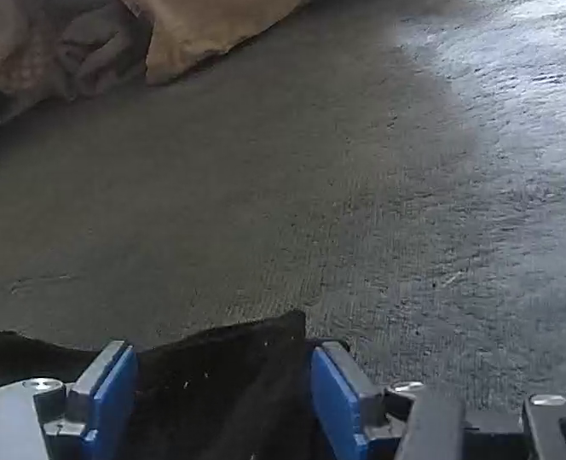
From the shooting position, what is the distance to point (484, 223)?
24.6 cm

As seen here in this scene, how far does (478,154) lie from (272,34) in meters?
0.28

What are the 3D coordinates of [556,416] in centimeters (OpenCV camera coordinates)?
(4.1, 2.8, 8.6)

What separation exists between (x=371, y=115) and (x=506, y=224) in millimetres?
129

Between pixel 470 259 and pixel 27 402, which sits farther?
pixel 470 259

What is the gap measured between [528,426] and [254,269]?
192 mm

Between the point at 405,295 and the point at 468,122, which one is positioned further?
the point at 468,122

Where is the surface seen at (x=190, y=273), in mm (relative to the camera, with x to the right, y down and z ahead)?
(-41, 20, 283)

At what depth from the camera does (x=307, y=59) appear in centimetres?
44.8

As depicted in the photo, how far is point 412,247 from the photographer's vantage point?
0.25 metres

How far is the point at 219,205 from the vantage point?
32.4 centimetres

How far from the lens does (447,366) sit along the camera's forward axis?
0.20 metres

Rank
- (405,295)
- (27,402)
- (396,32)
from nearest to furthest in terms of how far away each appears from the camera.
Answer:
(27,402)
(405,295)
(396,32)

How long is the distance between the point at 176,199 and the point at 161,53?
0.18 meters

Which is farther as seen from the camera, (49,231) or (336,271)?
(49,231)

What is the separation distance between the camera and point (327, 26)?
0.49 m

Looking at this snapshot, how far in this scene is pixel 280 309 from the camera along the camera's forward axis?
0.805 ft

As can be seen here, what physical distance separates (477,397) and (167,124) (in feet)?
1.03

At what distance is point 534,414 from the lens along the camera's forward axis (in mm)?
87

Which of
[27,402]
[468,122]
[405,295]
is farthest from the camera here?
[468,122]

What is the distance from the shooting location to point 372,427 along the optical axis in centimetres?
9.7

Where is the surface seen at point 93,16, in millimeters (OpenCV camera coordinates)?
(-158, -182, 500)

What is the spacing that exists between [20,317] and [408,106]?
0.773 feet
